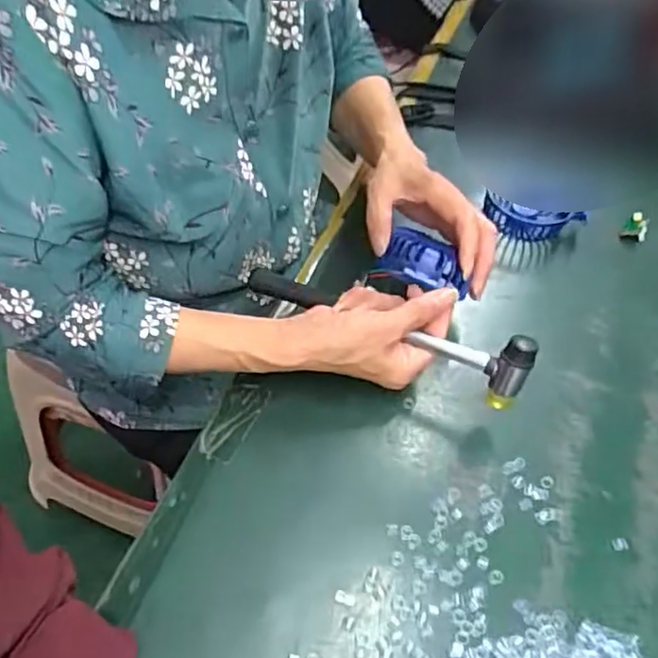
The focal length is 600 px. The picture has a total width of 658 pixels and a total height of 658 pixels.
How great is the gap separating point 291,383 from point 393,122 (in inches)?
11.18

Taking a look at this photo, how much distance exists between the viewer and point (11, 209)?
0.39 m

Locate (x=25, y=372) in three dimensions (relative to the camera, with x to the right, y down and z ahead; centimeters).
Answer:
(-41.0, 5.8, 77.3)

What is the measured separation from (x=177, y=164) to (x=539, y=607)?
414 millimetres

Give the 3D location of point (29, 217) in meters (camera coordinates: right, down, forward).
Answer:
(-0.204, -0.076, 0.395)

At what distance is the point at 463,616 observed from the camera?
16.01 inches

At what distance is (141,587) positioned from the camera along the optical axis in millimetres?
394

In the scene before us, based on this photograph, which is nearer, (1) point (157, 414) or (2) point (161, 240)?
(2) point (161, 240)

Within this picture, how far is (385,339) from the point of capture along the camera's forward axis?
463mm

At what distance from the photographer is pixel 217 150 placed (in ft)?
1.61

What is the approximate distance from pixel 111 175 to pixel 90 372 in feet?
0.52

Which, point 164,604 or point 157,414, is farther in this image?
point 157,414

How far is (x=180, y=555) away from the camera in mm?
412

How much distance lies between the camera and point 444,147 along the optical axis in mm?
769

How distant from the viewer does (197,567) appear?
40.9cm

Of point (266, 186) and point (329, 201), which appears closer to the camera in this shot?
point (266, 186)

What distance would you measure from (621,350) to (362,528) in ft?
1.01

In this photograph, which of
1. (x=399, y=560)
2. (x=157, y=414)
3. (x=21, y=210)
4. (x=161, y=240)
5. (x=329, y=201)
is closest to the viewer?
(x=21, y=210)

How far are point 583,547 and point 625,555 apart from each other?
3.0cm

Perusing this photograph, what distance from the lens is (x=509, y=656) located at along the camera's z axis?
39.1 cm

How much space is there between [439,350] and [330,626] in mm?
223

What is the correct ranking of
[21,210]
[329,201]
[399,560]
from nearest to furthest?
[21,210], [399,560], [329,201]

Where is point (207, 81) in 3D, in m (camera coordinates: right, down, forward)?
(-0.093, -0.187, 0.457)
